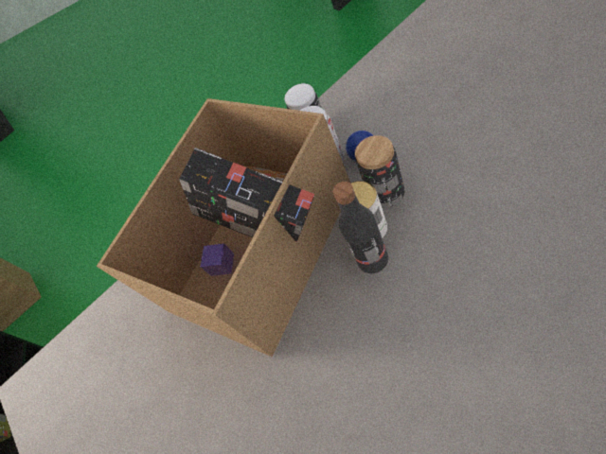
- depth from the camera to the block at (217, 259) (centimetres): 92.1
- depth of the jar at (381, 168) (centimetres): 81.3
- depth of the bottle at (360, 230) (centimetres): 73.4
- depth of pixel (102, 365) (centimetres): 94.0
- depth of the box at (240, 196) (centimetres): 73.3
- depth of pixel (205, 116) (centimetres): 91.1
